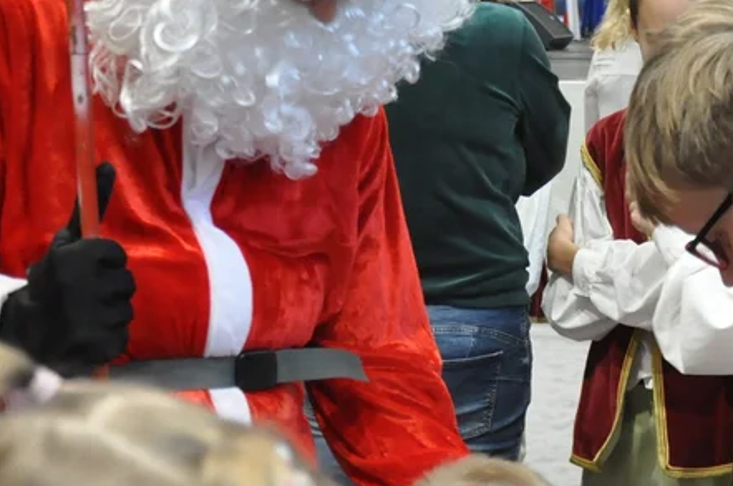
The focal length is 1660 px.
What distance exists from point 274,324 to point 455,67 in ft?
3.55

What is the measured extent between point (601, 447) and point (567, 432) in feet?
9.44

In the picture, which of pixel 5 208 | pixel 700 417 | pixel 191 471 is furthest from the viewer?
pixel 700 417

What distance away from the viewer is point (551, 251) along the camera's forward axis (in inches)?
111

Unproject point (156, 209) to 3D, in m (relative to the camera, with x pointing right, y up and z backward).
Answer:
(-0.23, 0.04, -1.82)

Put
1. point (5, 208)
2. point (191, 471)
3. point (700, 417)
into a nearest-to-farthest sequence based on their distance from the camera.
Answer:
point (191, 471) < point (5, 208) < point (700, 417)

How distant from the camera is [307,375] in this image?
190 cm

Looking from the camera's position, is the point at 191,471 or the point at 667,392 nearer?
the point at 191,471

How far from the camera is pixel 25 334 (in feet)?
4.96

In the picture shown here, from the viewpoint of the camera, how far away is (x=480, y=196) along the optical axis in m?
2.91

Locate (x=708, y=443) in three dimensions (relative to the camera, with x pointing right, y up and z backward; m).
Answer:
(0.53, -0.31, -2.58)

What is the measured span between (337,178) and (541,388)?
4.41 m

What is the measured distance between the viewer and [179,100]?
5.90 feet

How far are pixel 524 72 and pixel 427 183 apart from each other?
0.27 meters

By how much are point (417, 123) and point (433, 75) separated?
0.28 feet

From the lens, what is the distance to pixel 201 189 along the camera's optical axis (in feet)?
6.07

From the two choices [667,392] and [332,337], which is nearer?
[332,337]

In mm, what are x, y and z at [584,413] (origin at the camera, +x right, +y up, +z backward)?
(365, -286, -2766)

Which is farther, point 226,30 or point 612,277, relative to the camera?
point 612,277

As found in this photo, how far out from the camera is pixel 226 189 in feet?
6.13

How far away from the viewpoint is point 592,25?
34.9 feet

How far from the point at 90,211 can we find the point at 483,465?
45cm

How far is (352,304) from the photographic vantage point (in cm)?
201
